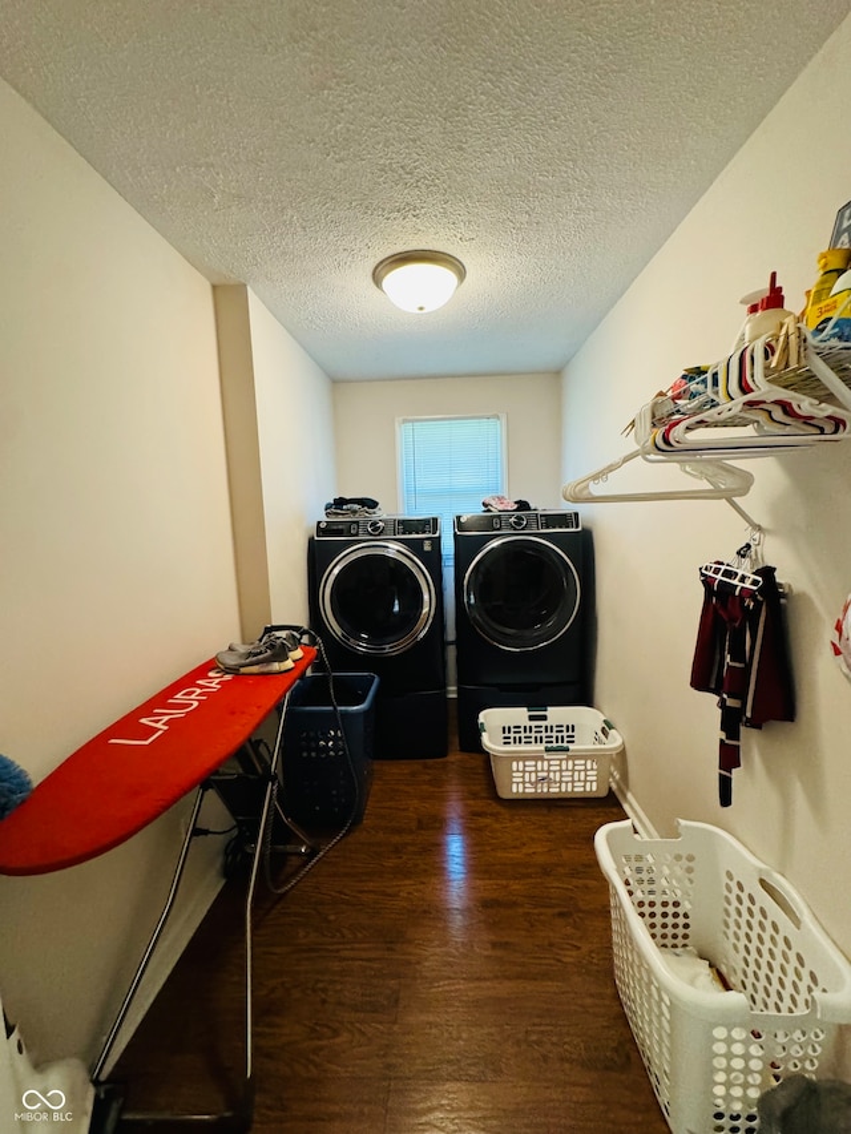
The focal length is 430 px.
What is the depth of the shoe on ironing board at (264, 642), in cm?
160.6
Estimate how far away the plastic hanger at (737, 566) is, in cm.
114.0
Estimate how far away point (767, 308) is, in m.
0.812
